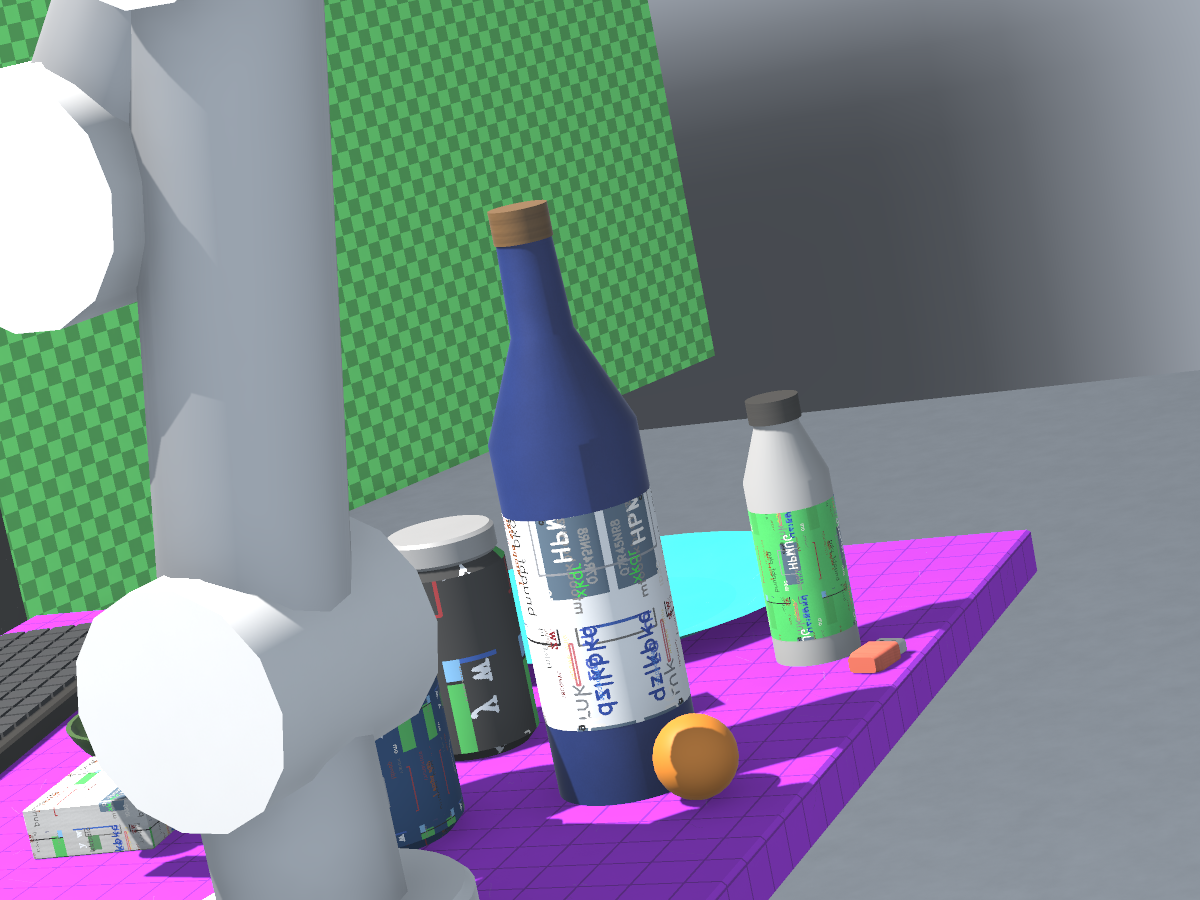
<question>does the camera sit more than 0.5 metres from the surface at [409, 642]</question>
<answer>Yes.</answer>
<question>Estimate depth: the bottle at [797, 537]. A rough figure will do.</question>
<answer>Approximately 1.6 metres.</answer>
<question>What's the straight distance from the jar at [473, 634] over to the ball at [695, 756]? A rough figure will do.</question>
<answer>Approximately 0.2 metres.</answer>
<question>I'd like to know the distance between the bottle at [797, 537] and the surface at [26, 27]. A rough figure will do.</question>
<answer>Approximately 4.4 metres.</answer>
<question>What is the distance between the camera and the ball at [695, 756]? A rough figure will do.</question>
<answer>Approximately 1.4 metres.</answer>
<question>Find the difference in distance from the camera, the surface at [26, 27] versus the jar at [473, 634]. A rough figure will do.</question>
<answer>Approximately 4.2 metres.</answer>
<question>Where along the depth axis is the surface at [33, 872], counting from the camera? A rough figure will do.</question>
<answer>Approximately 1.5 metres.</answer>
<question>How far are the surface at [409, 642] and the surface at [33, 872] from each other? A rough figure will do.</question>
<answer>Approximately 0.4 metres.</answer>
